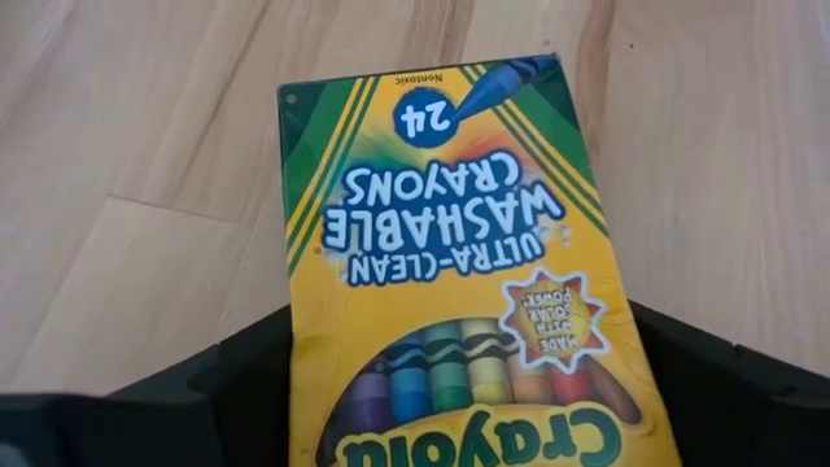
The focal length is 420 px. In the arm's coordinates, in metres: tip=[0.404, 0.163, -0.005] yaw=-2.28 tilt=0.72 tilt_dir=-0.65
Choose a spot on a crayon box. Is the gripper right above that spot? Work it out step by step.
Crayon box: pixel (471, 365)
Where the gripper would land: (458, 306)
Offset right in the picture ≈ 0.002 m
Offset up in the picture ≈ -0.016 m
Picture right, in the arm's axes = (cos(yaw), sin(yaw)) = (cos(-2.28), sin(-2.28)) = (-0.651, -0.759)
Picture up, in the arm's axes = (-sin(yaw), cos(yaw)) = (0.759, -0.651)
Move = offset right × picture right + offset up × picture up = 0.002 × (-0.651, -0.759) + (-0.016) × (0.759, -0.651) = (-0.013, 0.009) m
Target = tip + move = (0.404, 0.163) + (-0.013, 0.009) = (0.391, 0.172) m
Length of the move = √((-0.013)² + 0.009²) = 0.016 m
Lined up (within 0.02 m)? 0.016 < 0.02, so yes
